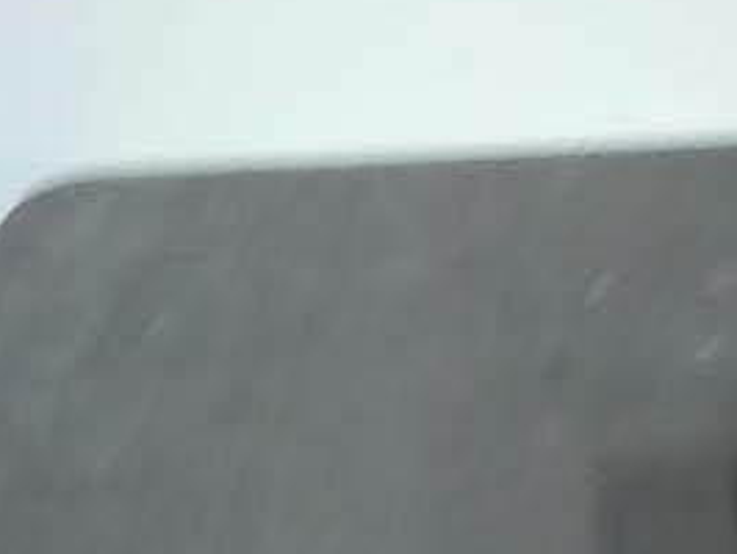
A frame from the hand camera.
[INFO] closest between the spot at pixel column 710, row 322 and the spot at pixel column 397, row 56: the spot at pixel column 710, row 322
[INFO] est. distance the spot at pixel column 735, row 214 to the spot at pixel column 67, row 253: 16 in
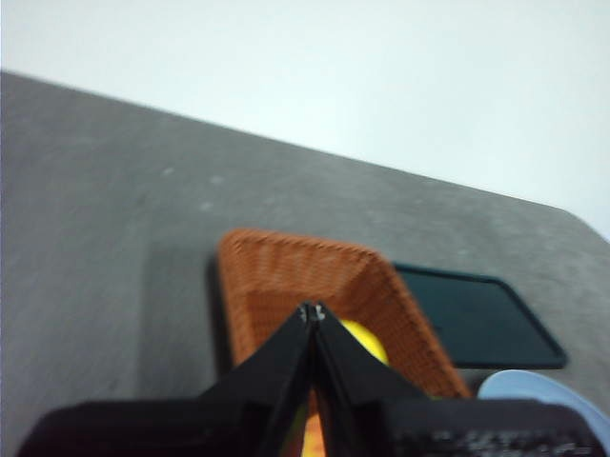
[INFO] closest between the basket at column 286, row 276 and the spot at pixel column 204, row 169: the basket at column 286, row 276
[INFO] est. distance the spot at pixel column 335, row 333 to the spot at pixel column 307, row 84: 28 in
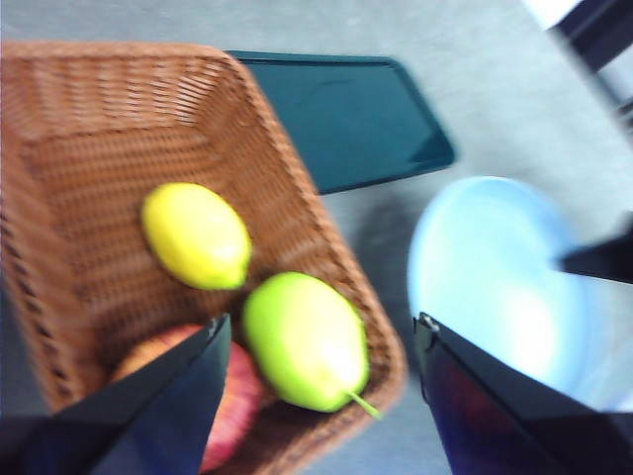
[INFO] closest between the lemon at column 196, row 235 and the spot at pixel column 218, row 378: the spot at pixel column 218, row 378
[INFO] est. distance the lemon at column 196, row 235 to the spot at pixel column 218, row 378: 7 in
